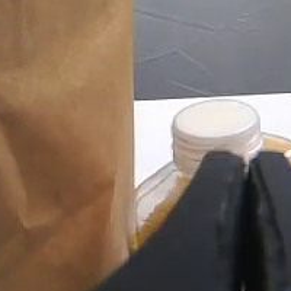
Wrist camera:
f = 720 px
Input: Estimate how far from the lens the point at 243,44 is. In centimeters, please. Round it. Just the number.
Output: 110
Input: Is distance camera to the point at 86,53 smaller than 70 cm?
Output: Yes
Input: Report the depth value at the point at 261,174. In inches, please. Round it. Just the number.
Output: 4
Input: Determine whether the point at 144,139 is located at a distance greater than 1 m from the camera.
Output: No
